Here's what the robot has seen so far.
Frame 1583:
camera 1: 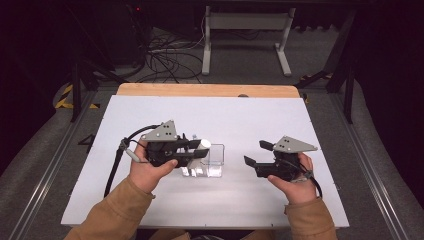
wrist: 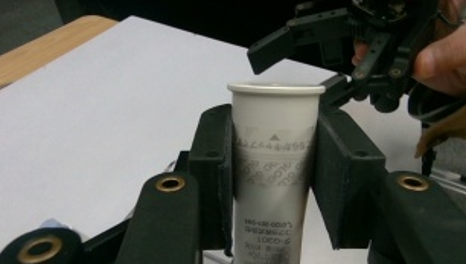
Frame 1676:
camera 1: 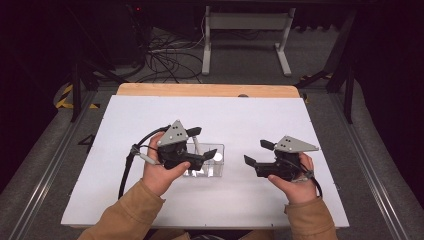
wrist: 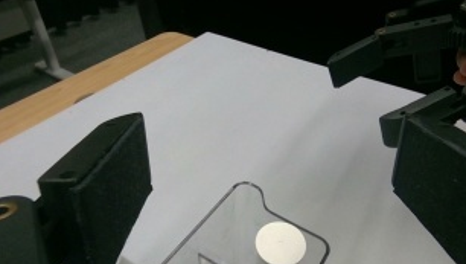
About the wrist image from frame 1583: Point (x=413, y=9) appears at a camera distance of 224 millimetres.
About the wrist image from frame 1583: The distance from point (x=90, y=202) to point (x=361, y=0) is 284 millimetres.
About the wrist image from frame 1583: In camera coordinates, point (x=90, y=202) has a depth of 304 millimetres.
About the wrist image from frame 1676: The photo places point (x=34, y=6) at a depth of 1601 millimetres.
